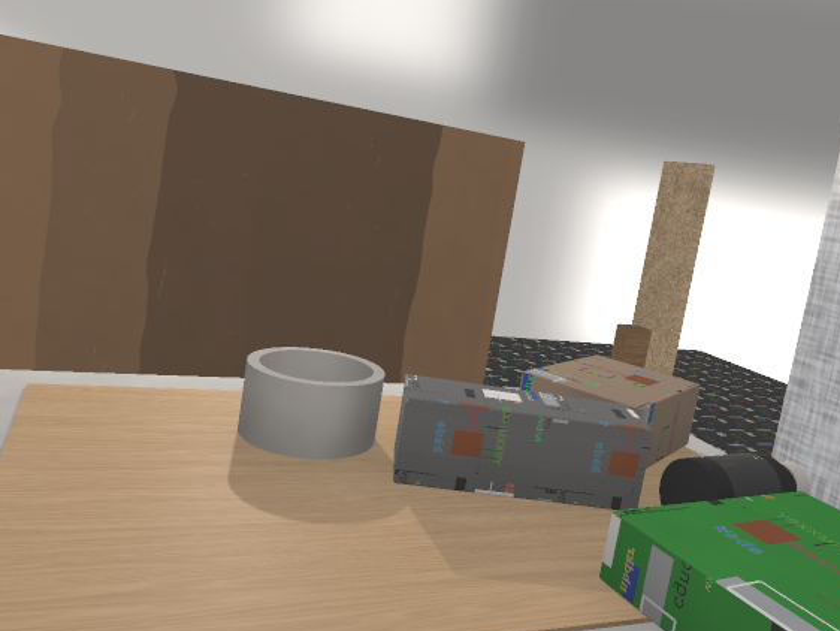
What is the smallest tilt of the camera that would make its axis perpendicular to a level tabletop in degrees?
80°
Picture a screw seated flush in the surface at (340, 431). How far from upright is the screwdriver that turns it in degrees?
90°
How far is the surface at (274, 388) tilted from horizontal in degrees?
90°
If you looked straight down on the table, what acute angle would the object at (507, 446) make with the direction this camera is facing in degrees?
87°
